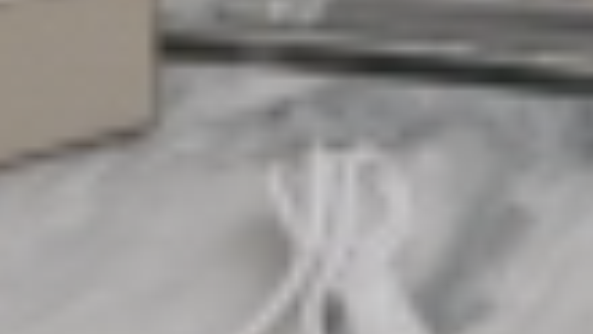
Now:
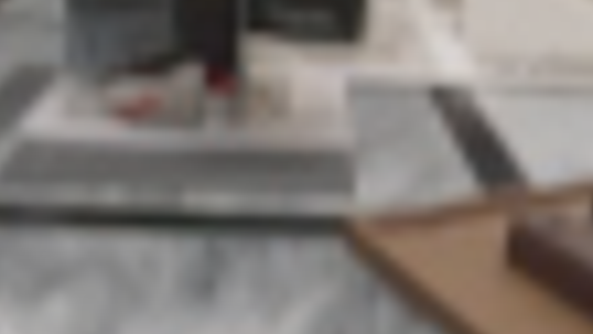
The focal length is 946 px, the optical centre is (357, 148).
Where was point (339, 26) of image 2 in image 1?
out of view
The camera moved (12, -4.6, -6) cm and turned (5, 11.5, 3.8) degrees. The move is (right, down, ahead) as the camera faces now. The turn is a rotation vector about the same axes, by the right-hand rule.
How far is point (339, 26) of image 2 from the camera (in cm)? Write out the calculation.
Same point in image 1: out of view, so can't triangulate
Depth ~ 75.7 cm
